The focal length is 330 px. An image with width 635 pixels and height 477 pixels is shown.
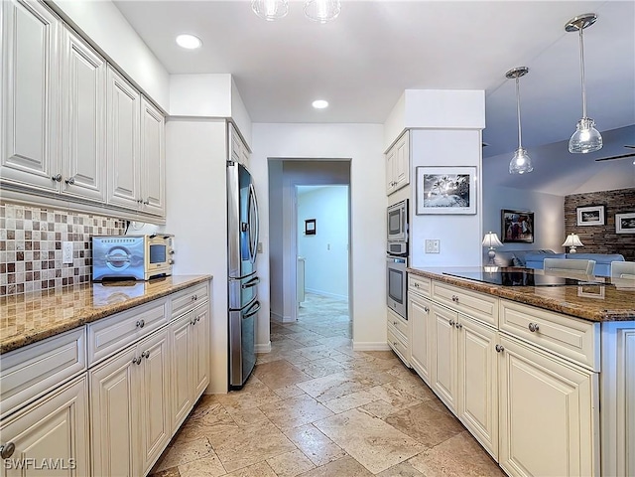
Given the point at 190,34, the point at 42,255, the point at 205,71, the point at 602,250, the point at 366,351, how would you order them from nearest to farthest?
the point at 42,255
the point at 190,34
the point at 205,71
the point at 366,351
the point at 602,250

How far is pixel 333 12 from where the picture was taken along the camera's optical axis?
1499 mm

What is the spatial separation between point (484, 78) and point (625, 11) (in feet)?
2.86

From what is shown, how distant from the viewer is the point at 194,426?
6.73 ft

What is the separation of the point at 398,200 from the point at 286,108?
1.40 metres

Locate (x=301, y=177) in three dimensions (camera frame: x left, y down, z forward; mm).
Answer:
(243, -906, 4957)

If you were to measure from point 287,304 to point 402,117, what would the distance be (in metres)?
3.00

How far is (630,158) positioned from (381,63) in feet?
25.0

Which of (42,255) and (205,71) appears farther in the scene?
(205,71)

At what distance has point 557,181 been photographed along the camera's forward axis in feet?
26.4

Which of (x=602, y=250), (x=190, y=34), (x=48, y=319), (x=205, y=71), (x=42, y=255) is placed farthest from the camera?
(x=602, y=250)

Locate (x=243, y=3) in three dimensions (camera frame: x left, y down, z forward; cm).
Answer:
(40, -126, 179)

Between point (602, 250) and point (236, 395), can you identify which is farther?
point (602, 250)

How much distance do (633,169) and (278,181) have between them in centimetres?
793

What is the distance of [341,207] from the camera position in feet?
22.7

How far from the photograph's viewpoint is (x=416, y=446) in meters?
1.85

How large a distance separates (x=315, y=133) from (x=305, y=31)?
1582 mm

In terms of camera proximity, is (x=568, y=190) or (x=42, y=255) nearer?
(x=42, y=255)

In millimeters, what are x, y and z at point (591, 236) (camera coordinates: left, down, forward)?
(-6927, -63, 8430)

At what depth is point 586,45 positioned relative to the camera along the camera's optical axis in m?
2.25

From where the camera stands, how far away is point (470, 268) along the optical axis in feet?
9.00

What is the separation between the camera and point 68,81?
153cm

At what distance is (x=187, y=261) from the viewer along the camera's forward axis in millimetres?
2551
